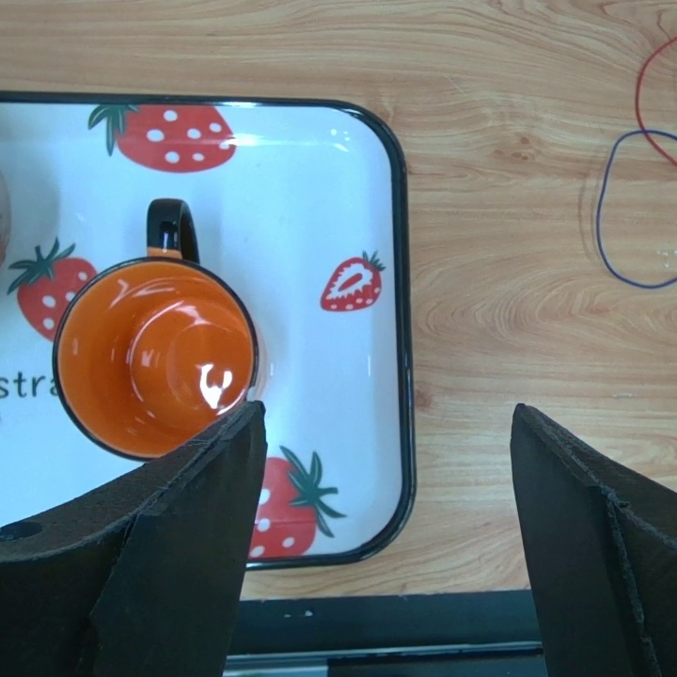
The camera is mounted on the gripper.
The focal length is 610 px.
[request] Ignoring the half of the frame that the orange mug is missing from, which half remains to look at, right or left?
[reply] left
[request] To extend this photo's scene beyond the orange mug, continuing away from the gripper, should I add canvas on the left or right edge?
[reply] left
